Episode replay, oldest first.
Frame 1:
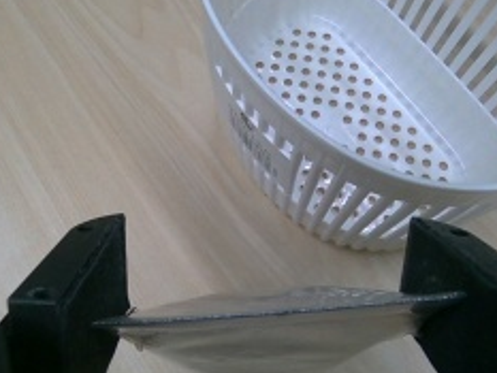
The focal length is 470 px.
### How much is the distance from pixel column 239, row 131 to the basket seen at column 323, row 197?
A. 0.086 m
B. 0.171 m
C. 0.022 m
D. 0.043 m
D. 0.043 m

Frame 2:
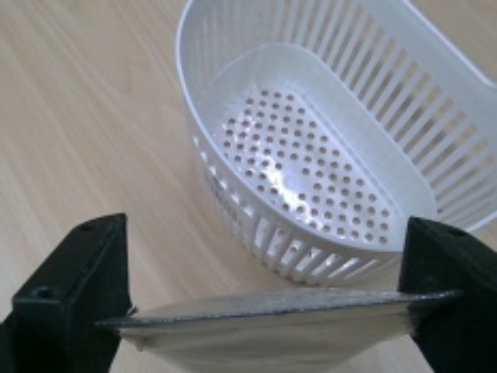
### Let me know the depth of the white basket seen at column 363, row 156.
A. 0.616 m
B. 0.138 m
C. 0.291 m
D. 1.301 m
C. 0.291 m

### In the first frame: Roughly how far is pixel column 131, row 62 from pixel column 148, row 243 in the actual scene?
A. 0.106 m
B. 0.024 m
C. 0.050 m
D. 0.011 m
A. 0.106 m

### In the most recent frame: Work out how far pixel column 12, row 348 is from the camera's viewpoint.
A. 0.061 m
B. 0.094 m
A. 0.061 m

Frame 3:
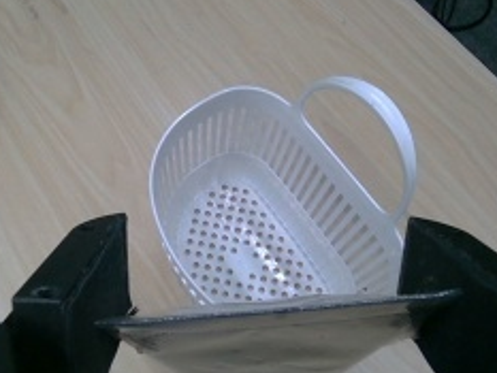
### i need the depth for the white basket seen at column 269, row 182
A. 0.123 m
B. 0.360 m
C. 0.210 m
B. 0.360 m

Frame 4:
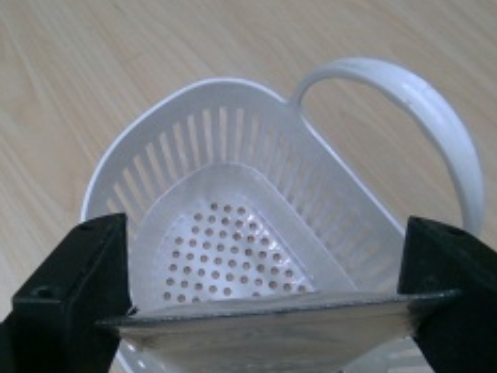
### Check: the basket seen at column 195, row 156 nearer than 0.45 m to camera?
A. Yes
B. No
A. Yes

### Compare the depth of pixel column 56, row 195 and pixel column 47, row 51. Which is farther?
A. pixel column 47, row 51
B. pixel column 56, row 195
A. pixel column 47, row 51

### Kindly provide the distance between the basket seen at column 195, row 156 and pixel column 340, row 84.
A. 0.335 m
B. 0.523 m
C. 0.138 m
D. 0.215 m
C. 0.138 m

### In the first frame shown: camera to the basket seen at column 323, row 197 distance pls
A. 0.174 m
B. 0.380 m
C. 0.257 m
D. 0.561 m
A. 0.174 m

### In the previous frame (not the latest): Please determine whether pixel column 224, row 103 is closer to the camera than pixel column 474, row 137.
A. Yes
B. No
A. Yes

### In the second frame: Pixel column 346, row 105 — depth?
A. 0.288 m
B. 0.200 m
A. 0.288 m

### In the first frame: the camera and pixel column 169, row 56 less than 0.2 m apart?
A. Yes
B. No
B. No

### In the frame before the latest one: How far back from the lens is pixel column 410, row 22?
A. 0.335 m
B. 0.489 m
B. 0.489 m

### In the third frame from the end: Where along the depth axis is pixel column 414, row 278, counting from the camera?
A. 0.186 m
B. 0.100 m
B. 0.100 m

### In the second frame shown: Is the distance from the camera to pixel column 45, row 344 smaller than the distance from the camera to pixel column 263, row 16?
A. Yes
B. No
A. Yes

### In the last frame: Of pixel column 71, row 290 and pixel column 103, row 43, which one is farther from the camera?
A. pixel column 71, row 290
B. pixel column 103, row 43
B. pixel column 103, row 43

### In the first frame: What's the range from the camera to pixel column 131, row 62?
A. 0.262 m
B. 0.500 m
A. 0.262 m

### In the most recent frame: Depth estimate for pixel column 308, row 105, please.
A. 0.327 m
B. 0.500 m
A. 0.327 m

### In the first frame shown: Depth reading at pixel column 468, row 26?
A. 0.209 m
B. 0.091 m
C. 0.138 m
A. 0.209 m

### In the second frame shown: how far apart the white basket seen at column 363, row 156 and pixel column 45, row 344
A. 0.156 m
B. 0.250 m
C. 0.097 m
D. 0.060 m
B. 0.250 m

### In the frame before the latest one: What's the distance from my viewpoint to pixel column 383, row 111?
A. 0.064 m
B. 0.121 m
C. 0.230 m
C. 0.230 m

